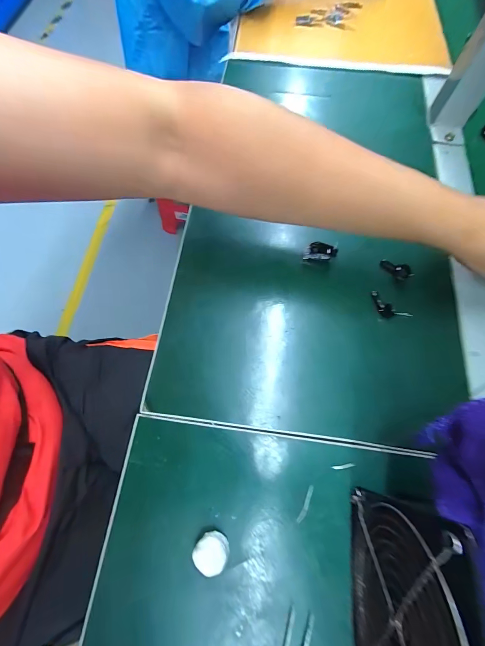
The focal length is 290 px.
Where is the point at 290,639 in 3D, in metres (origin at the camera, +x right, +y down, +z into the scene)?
(0.033, 0.222, 0.206)

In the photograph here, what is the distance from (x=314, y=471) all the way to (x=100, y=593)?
0.185 m

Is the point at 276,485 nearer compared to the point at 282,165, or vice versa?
the point at 282,165

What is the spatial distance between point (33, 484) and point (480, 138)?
722mm

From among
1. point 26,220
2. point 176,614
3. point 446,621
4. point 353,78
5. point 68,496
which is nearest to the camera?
point 446,621

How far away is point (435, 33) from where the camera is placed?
0.762 meters

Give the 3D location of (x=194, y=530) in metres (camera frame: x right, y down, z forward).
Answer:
(-0.037, 0.163, 0.231)

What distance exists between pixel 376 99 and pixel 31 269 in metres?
1.468

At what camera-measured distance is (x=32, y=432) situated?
33.0 cm

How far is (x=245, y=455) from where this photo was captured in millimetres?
251

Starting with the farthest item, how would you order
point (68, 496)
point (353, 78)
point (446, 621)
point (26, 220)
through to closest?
point (26, 220) > point (353, 78) > point (68, 496) > point (446, 621)

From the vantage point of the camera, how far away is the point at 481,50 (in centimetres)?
33.5

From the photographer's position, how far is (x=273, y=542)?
0.228 metres

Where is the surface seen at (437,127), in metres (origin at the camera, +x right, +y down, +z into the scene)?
(0.271, -0.272, 0.408)

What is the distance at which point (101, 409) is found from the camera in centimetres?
37.7

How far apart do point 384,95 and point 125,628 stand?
2.231ft

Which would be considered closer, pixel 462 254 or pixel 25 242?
pixel 462 254

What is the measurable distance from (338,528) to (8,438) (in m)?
0.310

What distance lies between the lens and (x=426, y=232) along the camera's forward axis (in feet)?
0.773

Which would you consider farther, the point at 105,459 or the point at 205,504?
the point at 105,459

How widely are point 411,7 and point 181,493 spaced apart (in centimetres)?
113.1

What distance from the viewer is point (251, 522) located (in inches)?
9.17

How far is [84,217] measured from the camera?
1.451m
